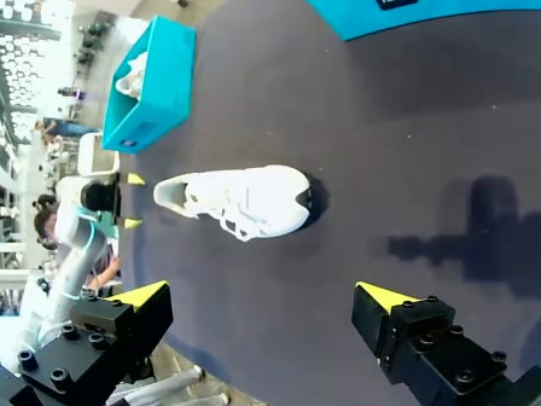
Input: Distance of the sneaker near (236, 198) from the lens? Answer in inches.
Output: 13.9 inches
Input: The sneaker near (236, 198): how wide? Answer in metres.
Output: 0.101 metres
